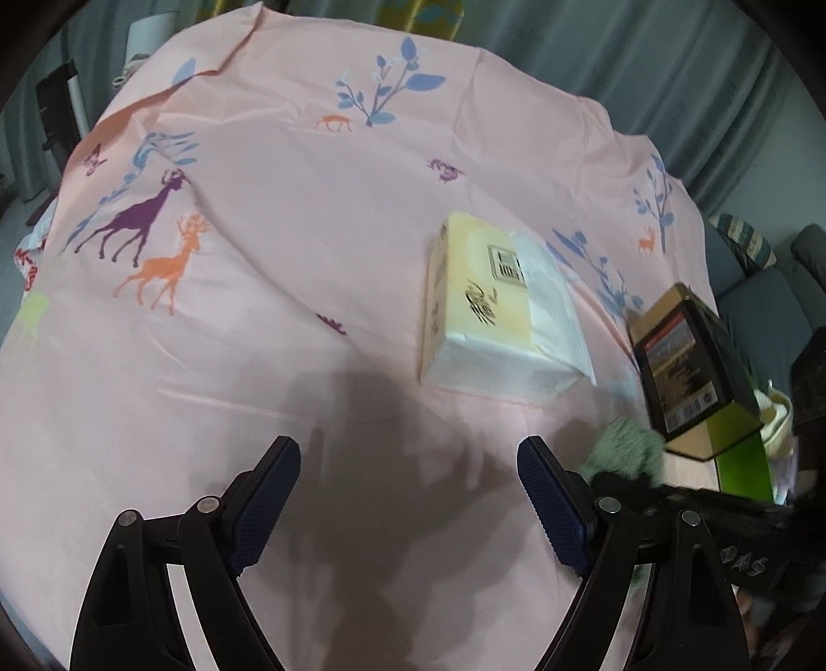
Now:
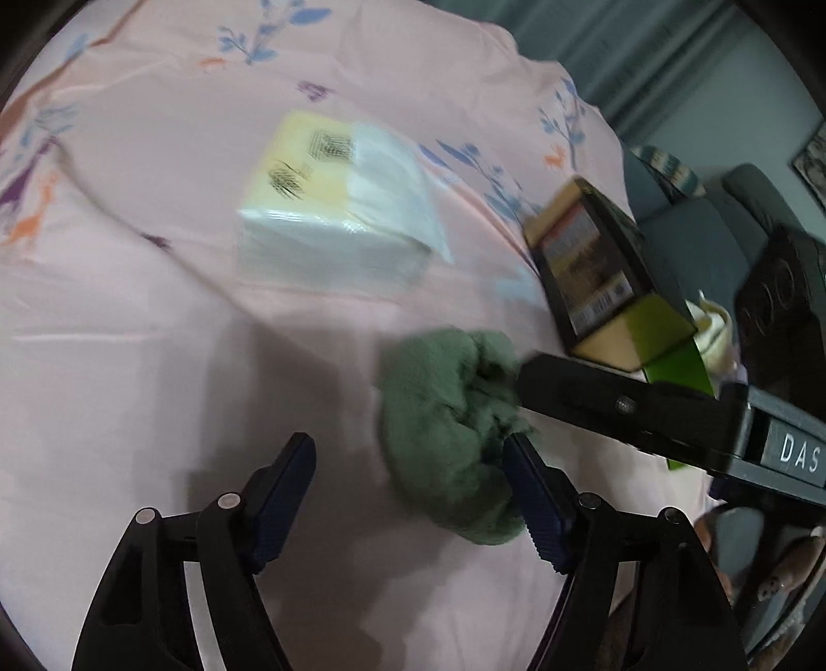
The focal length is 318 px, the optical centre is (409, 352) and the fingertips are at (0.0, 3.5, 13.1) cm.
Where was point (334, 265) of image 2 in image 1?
[505, 379]
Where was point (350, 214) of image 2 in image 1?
[535, 347]
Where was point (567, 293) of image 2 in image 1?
[663, 395]
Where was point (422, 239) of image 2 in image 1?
[581, 367]
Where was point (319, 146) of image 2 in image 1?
[497, 266]
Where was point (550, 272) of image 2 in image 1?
[650, 372]
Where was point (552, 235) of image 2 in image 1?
[655, 339]
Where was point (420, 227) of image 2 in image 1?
[578, 355]
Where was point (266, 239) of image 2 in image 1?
[461, 356]
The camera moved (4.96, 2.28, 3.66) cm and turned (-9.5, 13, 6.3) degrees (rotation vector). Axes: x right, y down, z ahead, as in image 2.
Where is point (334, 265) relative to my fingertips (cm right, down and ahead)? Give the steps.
Same point in image 1: (505, 379)
Lens distortion: too large to triangulate
Estimated depth ≈ 14.2 cm
Right of the camera ≈ -3.5 cm
Down from the camera ≈ -4.1 cm
Offset = (right, down, depth) − fingertips = (-3.5, -4.1, 14.2) − (0.0, 3.5, 13.1) = (-3.5, -7.6, 1.1) cm
If I closed now, would that point be between the fingertips? no
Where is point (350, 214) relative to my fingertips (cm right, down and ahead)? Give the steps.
Same point in image 1: (535, 347)
Lens distortion: too large to triangulate
Estimated depth ≈ 12.4 cm
Right of the camera ≈ -2.5 cm
Down from the camera ≈ -5.8 cm
Offset = (right, down, depth) − fingertips = (-2.5, -5.8, 12.4) − (0.0, 3.5, 13.1) = (-2.5, -9.3, -0.7) cm
If I closed now, would that point be between the fingertips? no
